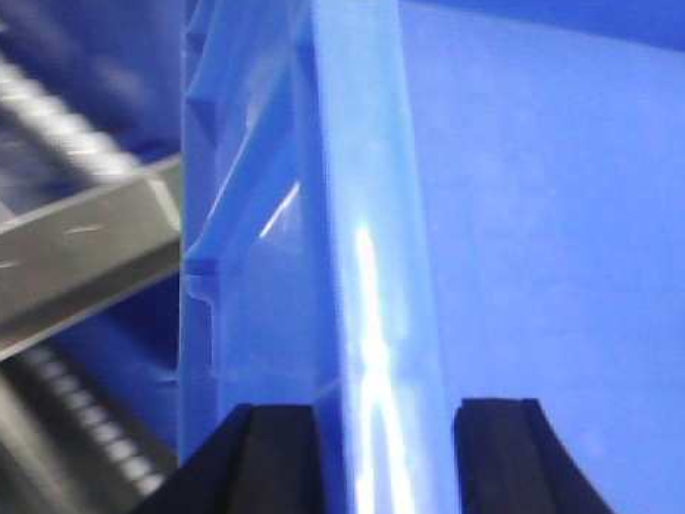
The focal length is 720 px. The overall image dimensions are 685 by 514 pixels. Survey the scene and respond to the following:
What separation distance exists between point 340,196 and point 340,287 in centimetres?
1.6

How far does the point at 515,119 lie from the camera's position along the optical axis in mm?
327

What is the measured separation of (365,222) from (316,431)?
0.03 metres

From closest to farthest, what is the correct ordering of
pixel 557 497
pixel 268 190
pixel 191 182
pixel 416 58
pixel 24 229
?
1. pixel 557 497
2. pixel 268 190
3. pixel 191 182
4. pixel 416 58
5. pixel 24 229

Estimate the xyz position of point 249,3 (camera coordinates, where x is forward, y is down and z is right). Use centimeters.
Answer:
(18.8, -6.6, -2.4)

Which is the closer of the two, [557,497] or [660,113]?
[557,497]

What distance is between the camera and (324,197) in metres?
0.11

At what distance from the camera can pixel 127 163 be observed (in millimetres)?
521

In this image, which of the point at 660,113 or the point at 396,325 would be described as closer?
the point at 396,325

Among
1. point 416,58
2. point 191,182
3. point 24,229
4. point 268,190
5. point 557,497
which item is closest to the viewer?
point 557,497

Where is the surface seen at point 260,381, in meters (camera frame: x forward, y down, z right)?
(0.163, 0.028, -0.018)

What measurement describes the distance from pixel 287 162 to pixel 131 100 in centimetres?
37.8

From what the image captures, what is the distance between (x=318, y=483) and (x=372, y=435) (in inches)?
0.42

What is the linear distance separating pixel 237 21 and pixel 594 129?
0.20 metres

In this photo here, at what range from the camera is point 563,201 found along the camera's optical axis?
1.060ft

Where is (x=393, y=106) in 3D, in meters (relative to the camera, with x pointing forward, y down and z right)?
(0.112, -0.023, 0.008)

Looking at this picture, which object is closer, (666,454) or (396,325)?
(396,325)

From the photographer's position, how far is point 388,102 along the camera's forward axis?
0.360 ft

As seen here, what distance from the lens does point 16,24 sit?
56.5cm

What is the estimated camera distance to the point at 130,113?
513 millimetres

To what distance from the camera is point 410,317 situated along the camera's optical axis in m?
0.11

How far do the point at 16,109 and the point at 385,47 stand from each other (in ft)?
1.68

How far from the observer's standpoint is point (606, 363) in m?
0.30
